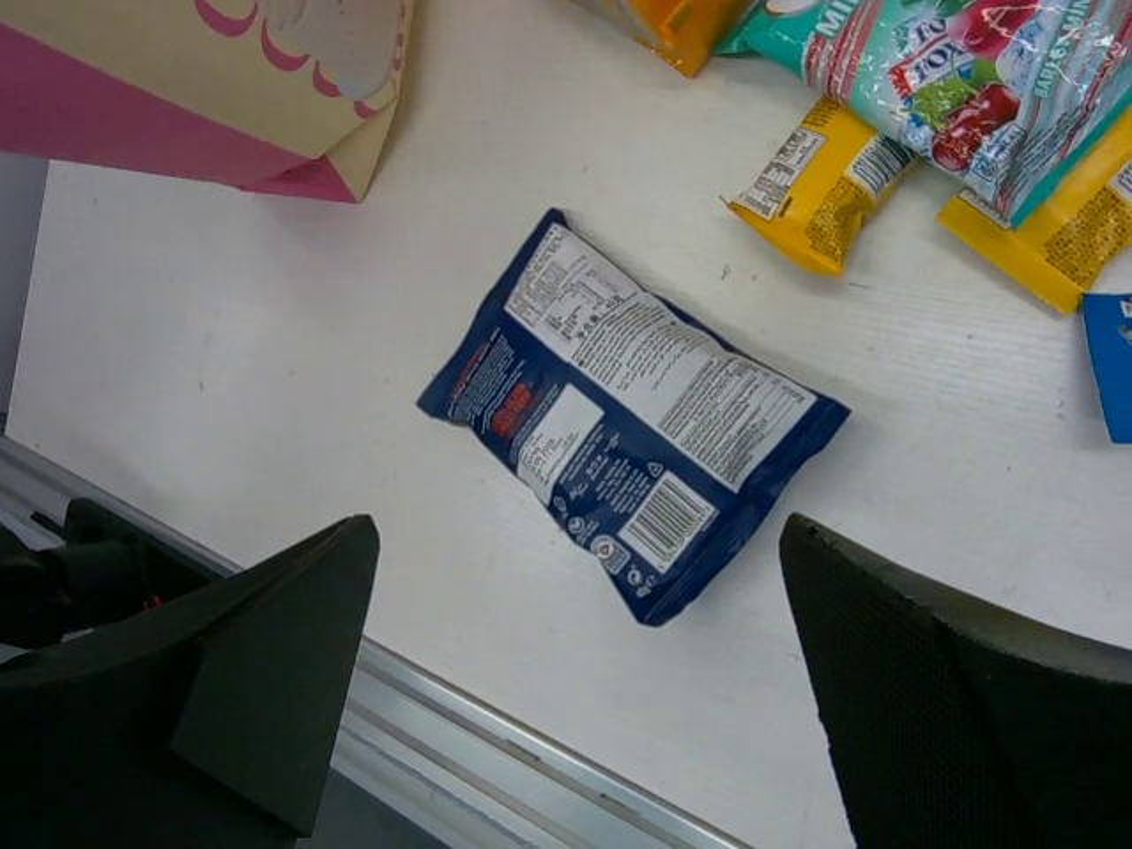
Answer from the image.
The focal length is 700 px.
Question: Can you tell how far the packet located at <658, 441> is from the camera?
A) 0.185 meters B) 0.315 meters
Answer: B)

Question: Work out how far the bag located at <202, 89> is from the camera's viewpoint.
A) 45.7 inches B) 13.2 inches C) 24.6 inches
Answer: B)

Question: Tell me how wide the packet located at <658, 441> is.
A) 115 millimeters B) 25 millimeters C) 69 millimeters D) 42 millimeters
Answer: A)

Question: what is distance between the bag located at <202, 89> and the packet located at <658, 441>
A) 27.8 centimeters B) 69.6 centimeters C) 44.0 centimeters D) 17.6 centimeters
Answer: A)

